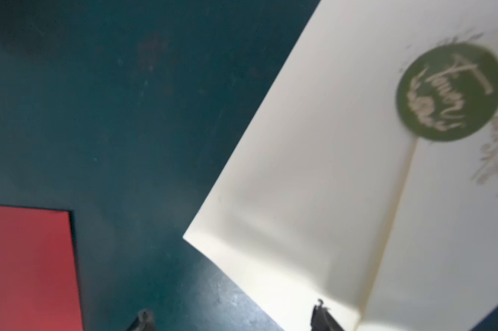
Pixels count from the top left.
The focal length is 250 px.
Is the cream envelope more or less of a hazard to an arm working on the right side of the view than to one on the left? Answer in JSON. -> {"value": "more"}
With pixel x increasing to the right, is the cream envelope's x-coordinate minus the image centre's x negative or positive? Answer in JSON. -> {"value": "positive"}
